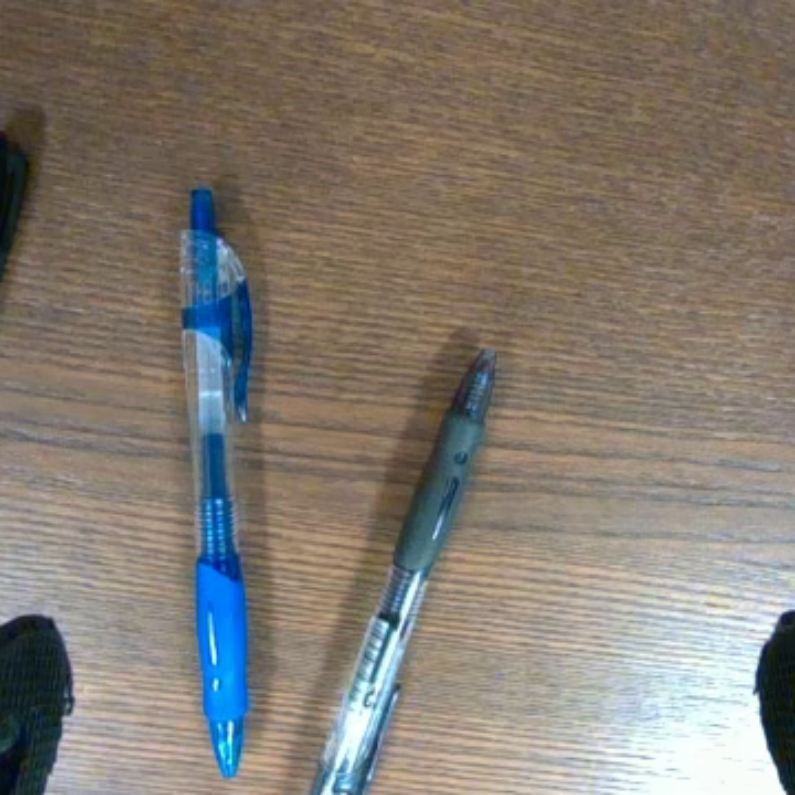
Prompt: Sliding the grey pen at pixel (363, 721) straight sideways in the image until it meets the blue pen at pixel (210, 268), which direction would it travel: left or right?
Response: Left.

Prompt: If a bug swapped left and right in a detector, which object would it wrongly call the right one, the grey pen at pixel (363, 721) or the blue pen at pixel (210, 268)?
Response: The blue pen.

